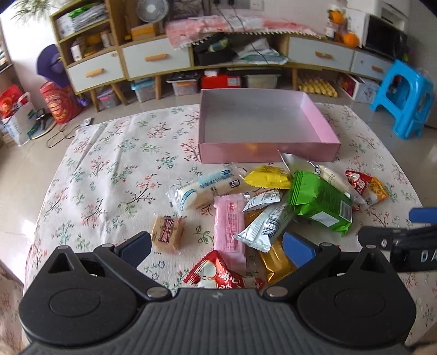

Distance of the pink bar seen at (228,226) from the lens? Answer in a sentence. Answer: I'd say 241 millimeters.
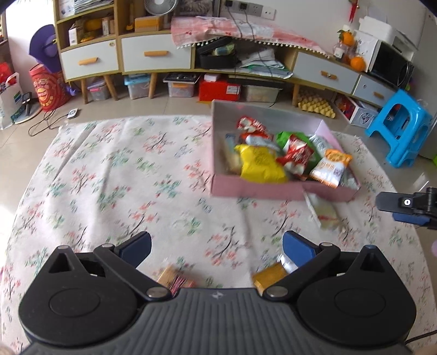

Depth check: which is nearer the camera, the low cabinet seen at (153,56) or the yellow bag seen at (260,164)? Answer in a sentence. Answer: That's the yellow bag.
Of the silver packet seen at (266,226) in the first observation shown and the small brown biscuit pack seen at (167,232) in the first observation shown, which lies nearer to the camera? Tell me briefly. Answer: Closer: the silver packet
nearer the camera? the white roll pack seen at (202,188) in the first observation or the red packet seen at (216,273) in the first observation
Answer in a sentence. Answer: The red packet is nearer.
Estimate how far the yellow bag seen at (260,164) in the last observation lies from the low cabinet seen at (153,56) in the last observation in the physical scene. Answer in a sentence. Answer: I'd say 931 millimeters.
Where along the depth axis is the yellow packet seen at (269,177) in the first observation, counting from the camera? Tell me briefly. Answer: About 248 millimeters from the camera.
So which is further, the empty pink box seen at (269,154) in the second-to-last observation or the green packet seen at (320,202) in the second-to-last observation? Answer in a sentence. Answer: The farther one is the empty pink box.
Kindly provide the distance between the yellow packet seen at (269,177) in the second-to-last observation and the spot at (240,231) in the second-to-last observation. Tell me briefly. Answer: ~75 millimeters
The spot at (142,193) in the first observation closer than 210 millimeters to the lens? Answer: No.
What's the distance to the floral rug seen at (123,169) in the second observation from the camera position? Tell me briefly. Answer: Roughly 297 millimeters from the viewpoint.
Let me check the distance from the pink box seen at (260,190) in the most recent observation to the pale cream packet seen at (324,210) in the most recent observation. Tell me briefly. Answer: About 102 millimeters, straight-line.
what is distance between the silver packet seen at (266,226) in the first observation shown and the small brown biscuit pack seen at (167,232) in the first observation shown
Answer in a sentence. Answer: I'd say 122 millimeters.
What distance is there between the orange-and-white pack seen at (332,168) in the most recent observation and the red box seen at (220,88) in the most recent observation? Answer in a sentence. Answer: It comes to 907 millimeters.
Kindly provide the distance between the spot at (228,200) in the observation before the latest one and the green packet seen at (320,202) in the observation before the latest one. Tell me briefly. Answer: Just about 118 millimeters.
